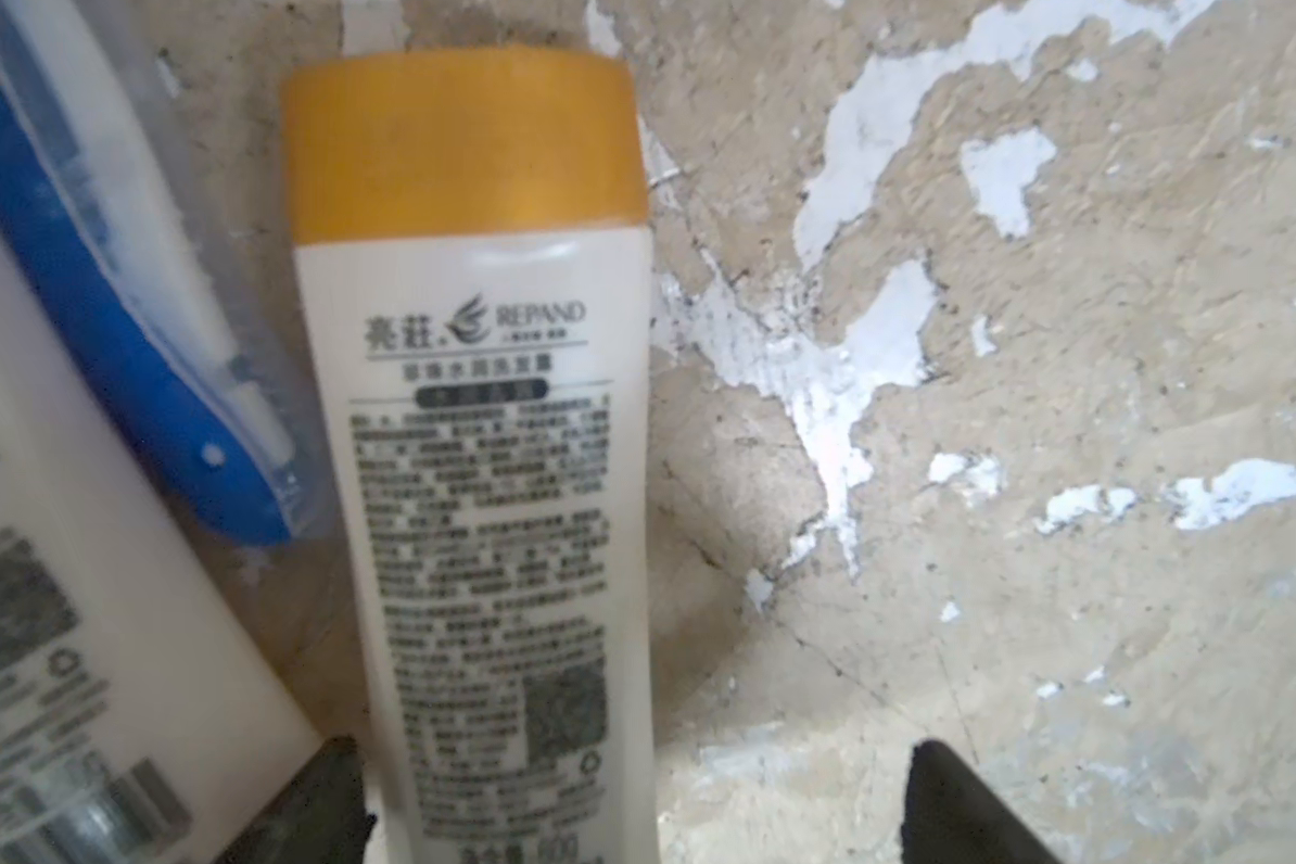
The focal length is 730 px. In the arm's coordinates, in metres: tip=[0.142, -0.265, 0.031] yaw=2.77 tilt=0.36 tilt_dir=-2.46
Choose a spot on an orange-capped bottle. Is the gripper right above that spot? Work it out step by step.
Orange-capped bottle: pixel (490, 464)
Going straight down, the gripper lands at: (635, 787)
Error right in the picture: about -0.018 m
Error up in the picture: about 0.042 m
Picture right, in the arm's axes = (cos(yaw), sin(yaw)) = (cos(2.77), sin(2.77)) = (-0.932, 0.363)
Picture up, in the arm's axes = (-sin(yaw), cos(yaw)) = (-0.363, -0.932)
Move = error right * picture right + error up * picture up = -0.018 * (-0.932, 0.363) + 0.042 * (-0.363, -0.932) = (0.002, -0.046) m
Goal = tip + move = (0.142, -0.265) + (0.002, -0.046) = (0.144, -0.311) m
Distance to move = sqrt(0.002^2 + (-0.046)^2) = 0.046 m
Lined up (within 0.02 m)? 0.046 >= 0.02, so no
